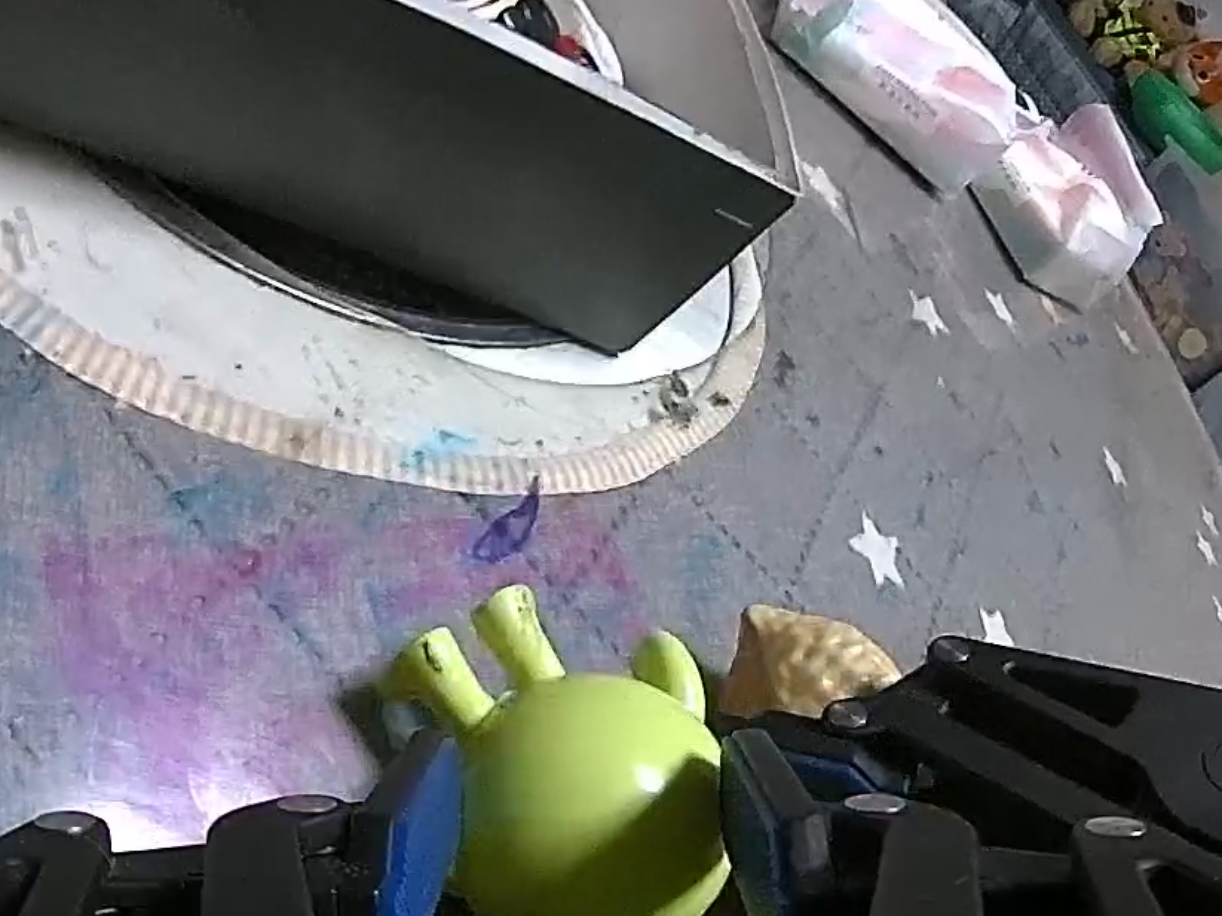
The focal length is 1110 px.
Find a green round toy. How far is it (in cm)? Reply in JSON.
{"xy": [596, 839], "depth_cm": 15.1}
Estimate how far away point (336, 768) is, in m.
0.185
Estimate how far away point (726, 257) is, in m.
0.268
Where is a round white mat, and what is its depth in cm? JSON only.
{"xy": [67, 281], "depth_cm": 20.1}
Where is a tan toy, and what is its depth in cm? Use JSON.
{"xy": [808, 661], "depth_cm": 23.2}
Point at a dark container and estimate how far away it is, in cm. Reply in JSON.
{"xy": [230, 73], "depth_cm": 20.1}
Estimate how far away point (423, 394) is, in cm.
24.3
